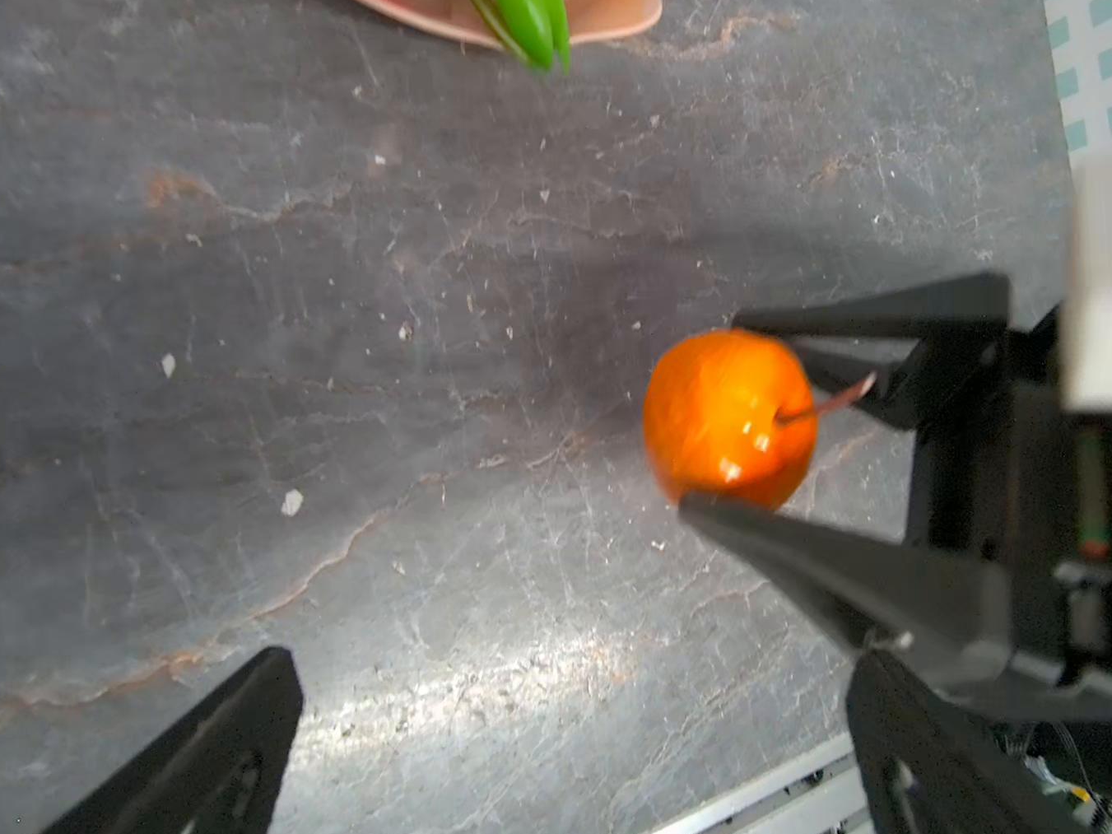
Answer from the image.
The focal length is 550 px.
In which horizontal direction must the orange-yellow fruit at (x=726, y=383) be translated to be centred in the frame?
Left.

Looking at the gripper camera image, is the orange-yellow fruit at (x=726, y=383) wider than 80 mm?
No.

